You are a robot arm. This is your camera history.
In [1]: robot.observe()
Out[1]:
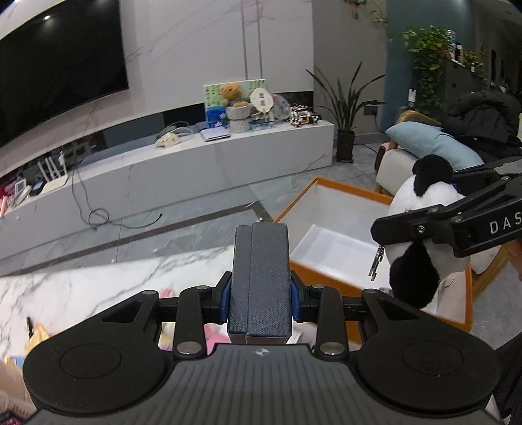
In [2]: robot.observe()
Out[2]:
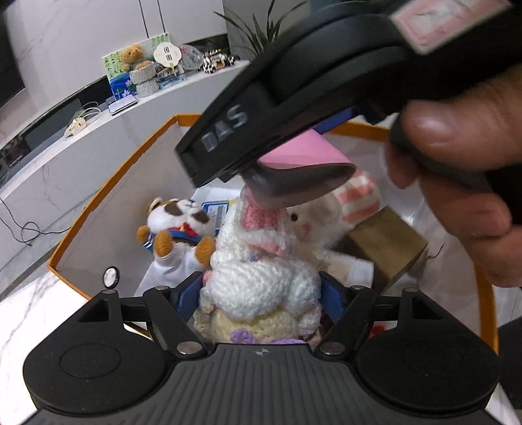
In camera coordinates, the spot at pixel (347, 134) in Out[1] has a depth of one hundred fifty-nine centimetres.
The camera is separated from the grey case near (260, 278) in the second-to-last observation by thirteen centimetres.
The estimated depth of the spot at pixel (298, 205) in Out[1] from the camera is forty-one centimetres.
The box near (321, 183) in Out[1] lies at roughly forty-four centimetres from the camera.
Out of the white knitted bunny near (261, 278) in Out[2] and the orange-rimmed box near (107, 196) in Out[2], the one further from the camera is the orange-rimmed box.
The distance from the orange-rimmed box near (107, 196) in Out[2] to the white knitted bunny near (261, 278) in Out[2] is sixteen centimetres.
